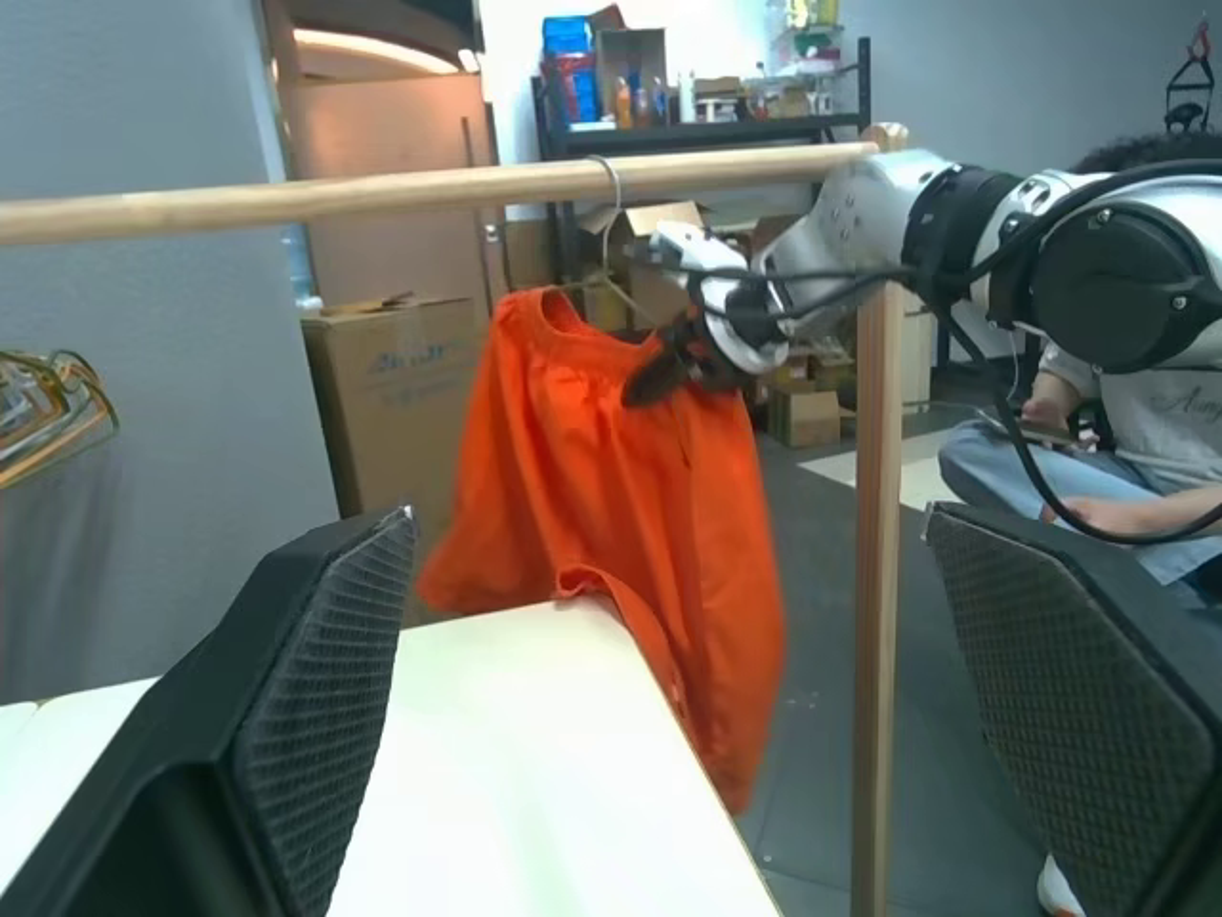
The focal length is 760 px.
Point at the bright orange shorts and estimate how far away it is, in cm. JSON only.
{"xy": [611, 478], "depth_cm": 56.0}
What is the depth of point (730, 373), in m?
0.473
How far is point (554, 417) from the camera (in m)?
0.558
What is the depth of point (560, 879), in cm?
33.1
